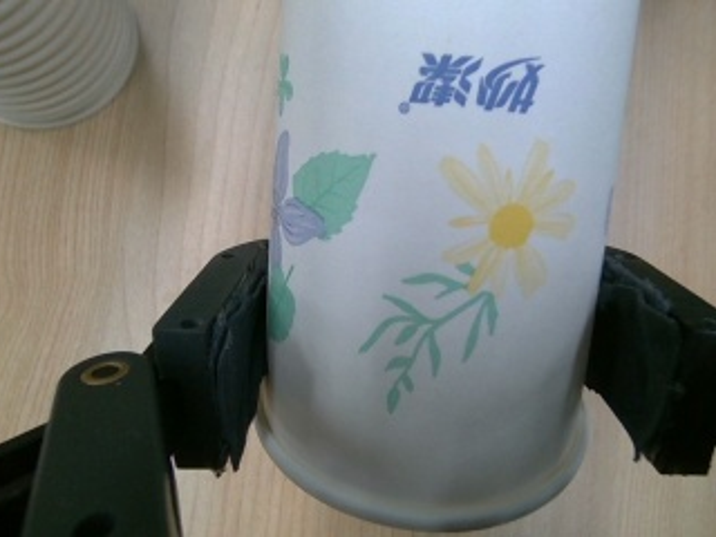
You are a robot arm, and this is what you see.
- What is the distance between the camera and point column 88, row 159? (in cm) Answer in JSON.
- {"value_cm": 18.9}
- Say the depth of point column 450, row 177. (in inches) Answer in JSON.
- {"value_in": 2.6}
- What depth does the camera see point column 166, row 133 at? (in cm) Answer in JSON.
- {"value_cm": 19.2}
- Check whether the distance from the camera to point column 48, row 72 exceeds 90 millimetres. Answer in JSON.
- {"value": true}
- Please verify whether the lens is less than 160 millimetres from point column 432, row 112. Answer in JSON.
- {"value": true}
